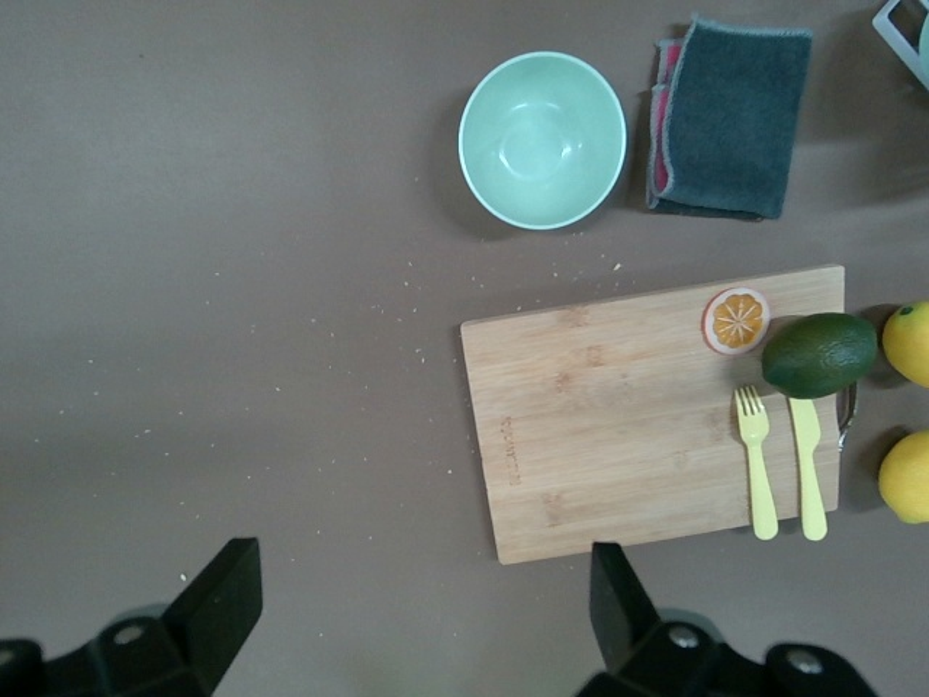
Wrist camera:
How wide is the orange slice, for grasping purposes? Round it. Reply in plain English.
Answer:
About 2 inches, judging by the image.
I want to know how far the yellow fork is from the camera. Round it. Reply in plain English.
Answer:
Depth: 19 inches.
